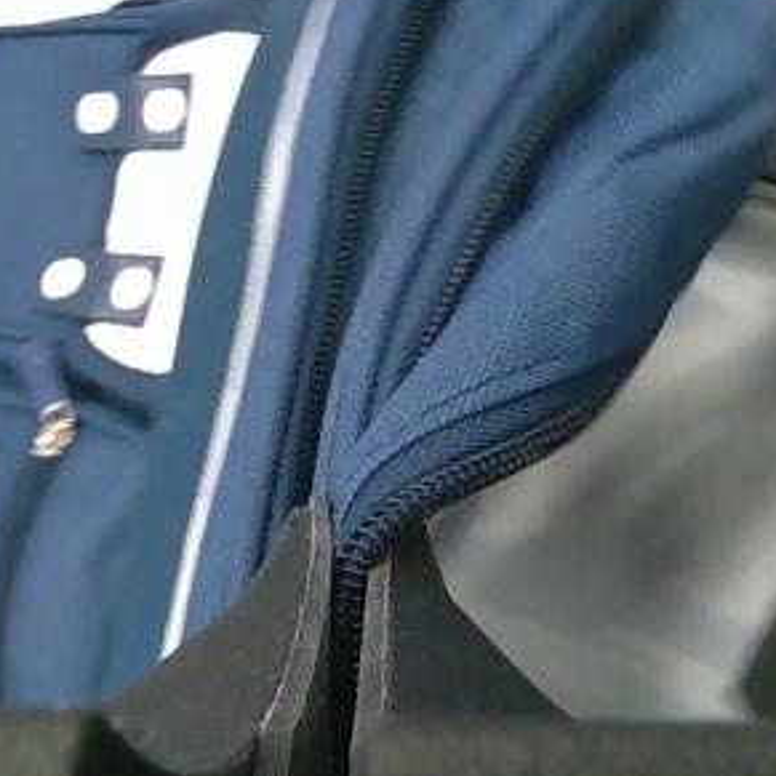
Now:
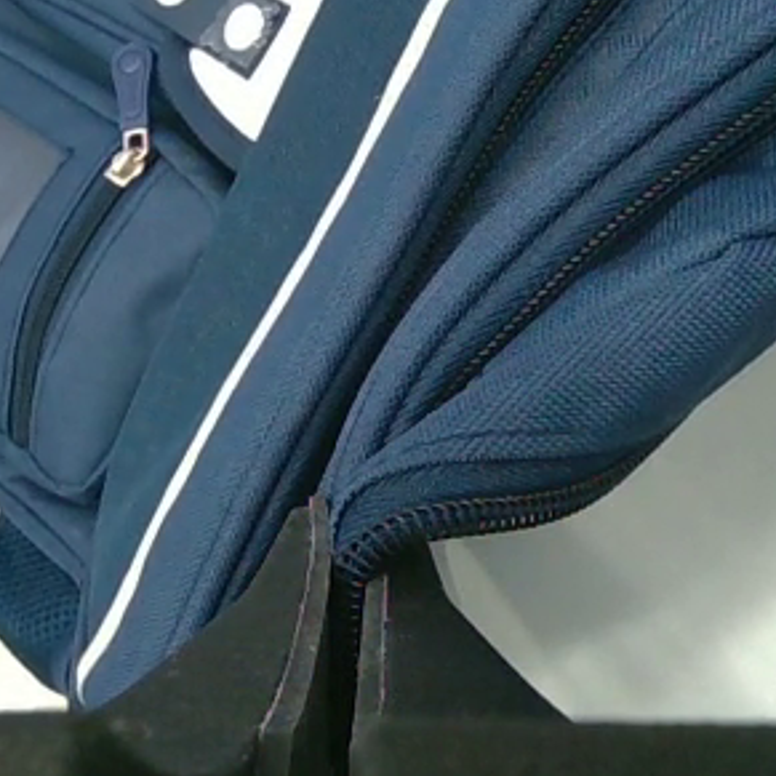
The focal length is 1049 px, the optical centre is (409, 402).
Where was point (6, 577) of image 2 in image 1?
out of view
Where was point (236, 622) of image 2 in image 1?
on the gripper
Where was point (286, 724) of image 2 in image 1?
on the gripper
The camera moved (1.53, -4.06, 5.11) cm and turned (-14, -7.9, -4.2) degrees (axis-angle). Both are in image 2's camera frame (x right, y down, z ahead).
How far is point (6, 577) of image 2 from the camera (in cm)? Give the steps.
Same point in image 1: out of view, so can't triangulate
Depth ≈ 34.9 cm
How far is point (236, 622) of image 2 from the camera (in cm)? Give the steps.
Same point in image 1: it moves with the camera, so can't triangulate
Depth ≈ 10.1 cm
